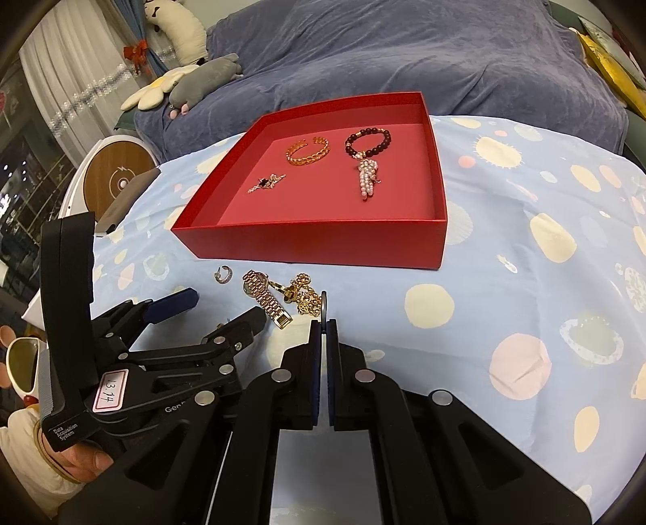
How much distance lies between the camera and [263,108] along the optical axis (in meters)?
0.764

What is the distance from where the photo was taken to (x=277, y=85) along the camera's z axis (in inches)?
28.49

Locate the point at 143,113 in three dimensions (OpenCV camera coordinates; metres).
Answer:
(-0.942, -0.782, 0.869)

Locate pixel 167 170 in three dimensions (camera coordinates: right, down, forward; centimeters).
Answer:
(-36.9, -21.8, 47.6)

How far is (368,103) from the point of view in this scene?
0.281 metres

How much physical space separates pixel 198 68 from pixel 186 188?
1099 mm

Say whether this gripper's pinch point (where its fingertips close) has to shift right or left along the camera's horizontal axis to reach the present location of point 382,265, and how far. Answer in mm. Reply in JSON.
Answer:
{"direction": "right", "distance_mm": 43}

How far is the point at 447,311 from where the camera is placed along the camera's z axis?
0.487 ft

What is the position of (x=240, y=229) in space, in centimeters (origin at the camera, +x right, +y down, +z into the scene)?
(-6.3, -2.5, 18.3)

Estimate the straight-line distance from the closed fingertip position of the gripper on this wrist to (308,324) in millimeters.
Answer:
45

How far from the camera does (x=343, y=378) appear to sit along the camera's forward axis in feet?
0.268

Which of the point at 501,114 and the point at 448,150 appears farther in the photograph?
the point at 501,114

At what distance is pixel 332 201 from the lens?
23.8 cm

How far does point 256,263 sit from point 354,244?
0.323 feet

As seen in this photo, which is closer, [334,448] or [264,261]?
[334,448]

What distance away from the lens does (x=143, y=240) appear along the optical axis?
0.317 m

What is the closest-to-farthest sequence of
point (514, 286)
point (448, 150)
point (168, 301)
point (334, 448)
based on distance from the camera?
1. point (334, 448)
2. point (514, 286)
3. point (168, 301)
4. point (448, 150)

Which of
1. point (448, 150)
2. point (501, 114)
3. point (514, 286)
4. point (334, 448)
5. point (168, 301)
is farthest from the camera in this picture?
point (501, 114)

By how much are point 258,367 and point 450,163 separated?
263 mm

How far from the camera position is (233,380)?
10.0cm

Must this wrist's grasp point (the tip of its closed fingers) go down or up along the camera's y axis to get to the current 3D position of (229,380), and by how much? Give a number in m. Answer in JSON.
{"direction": "down", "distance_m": 0.018}

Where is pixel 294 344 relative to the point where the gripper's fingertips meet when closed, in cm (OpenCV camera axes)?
(-2.1, 2.0, 3.6)

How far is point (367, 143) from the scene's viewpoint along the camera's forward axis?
28.4 centimetres

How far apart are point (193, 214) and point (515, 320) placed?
30.5cm

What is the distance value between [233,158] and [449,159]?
10.29 inches

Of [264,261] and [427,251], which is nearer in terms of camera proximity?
[427,251]

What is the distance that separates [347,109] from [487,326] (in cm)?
31.1
